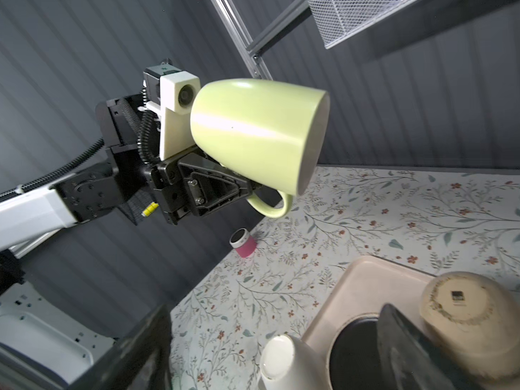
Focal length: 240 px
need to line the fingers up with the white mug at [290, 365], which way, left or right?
It's right for the white mug at [290, 365].
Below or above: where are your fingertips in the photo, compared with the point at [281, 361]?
The fingertips appear above the point at [281, 361] in the photo.
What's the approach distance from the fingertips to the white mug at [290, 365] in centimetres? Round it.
About 10 cm along the axis.
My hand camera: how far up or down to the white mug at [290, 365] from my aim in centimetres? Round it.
Roughly 23 cm down.
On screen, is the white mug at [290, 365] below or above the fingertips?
In the image, the white mug at [290, 365] is below the fingertips.
